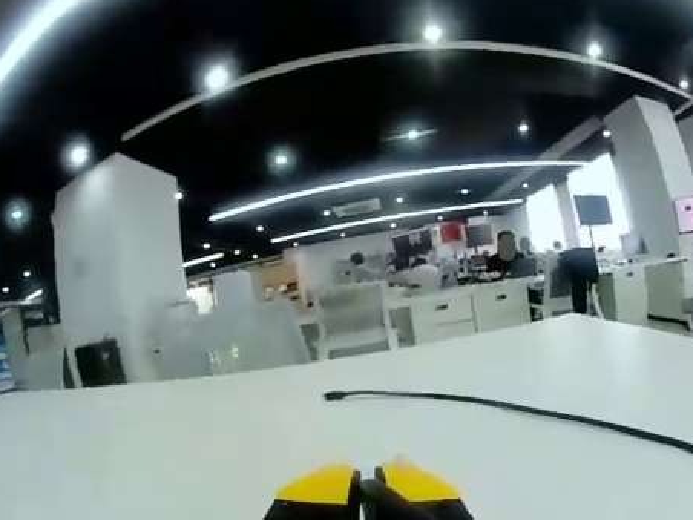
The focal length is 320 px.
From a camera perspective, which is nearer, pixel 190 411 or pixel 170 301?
pixel 190 411

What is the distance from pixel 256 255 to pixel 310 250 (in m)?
0.953

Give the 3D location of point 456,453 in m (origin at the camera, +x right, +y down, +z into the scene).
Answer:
(0.095, 0.165, 0.233)

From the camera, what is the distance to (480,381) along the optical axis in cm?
39.7

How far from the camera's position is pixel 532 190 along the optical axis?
5.413 m

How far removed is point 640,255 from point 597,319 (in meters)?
2.965

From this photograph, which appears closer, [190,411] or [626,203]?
[190,411]

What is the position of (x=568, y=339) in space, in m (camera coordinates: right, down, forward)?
(0.406, 0.133, 0.482)

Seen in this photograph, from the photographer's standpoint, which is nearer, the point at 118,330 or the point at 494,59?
the point at 118,330

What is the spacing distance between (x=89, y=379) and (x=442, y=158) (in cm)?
540.3

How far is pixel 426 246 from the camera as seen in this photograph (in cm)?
487.0

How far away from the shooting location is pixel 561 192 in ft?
17.232

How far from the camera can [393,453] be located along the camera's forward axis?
0.258 m

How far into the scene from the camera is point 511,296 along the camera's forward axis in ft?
6.375

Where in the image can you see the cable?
[609, 427]

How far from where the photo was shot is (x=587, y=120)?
347.2cm

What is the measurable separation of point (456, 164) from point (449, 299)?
3.981 m

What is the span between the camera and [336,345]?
1.951 meters
